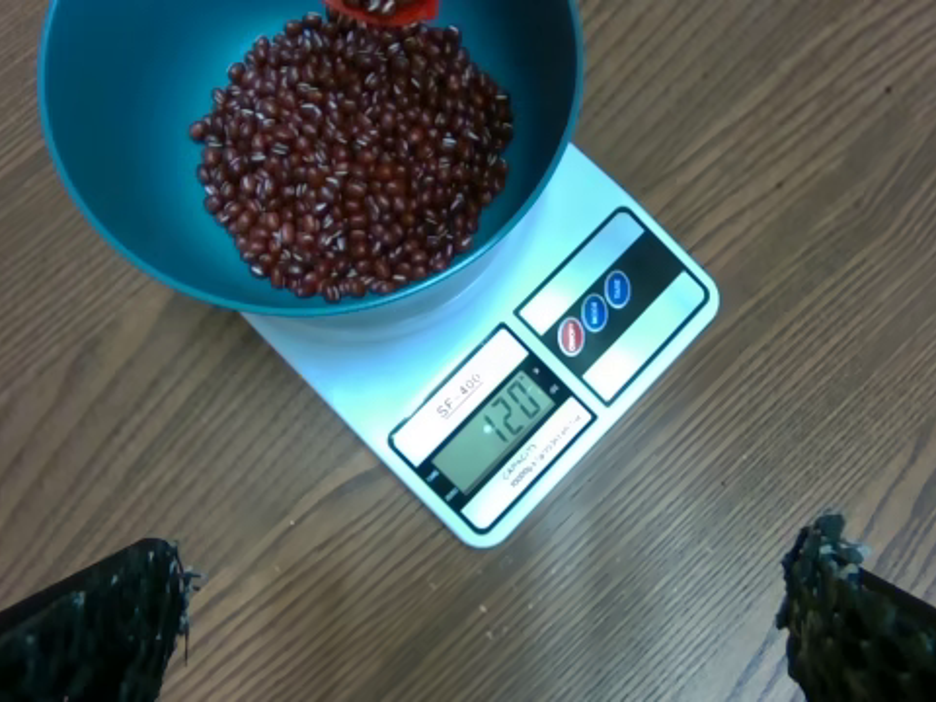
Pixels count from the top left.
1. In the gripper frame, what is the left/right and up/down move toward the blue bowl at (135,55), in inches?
left by 5.0 in; up by 2.7 in
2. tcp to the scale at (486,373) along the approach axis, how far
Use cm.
about 15.9 cm
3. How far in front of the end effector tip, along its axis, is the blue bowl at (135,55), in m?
about 0.178 m
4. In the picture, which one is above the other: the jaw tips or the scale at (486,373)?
the scale at (486,373)
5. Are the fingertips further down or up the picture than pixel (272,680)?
up
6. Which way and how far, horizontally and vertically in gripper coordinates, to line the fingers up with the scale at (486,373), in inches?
left by 0.1 in; down by 2.0 in
